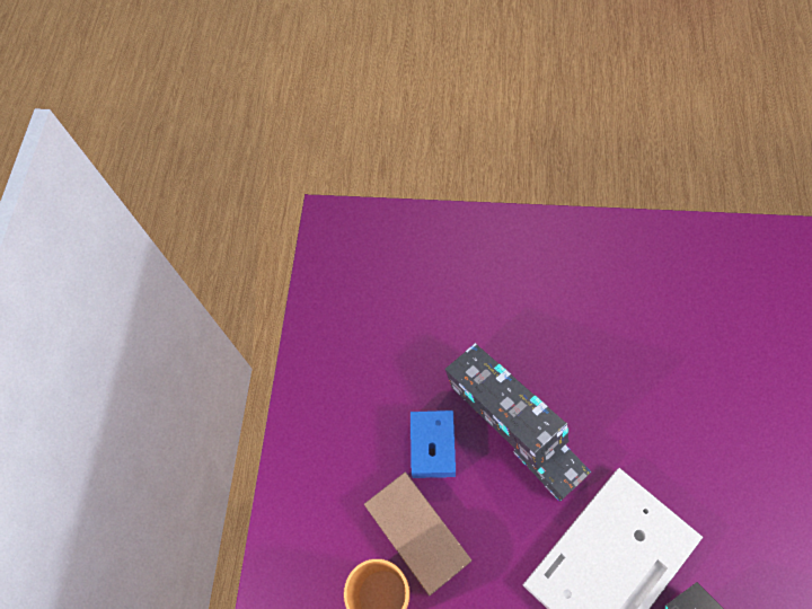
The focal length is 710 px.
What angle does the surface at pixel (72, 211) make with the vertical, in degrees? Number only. 0
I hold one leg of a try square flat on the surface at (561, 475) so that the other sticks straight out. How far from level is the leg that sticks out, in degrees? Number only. 90
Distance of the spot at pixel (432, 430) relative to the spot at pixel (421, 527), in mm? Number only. 109
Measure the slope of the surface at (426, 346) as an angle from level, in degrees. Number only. 0
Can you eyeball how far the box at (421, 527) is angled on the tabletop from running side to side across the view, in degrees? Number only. 53
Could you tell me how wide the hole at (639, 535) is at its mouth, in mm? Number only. 13
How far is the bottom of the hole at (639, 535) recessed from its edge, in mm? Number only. 15
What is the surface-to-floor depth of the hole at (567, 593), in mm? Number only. 3
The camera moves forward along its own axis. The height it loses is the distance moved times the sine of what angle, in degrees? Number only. 66
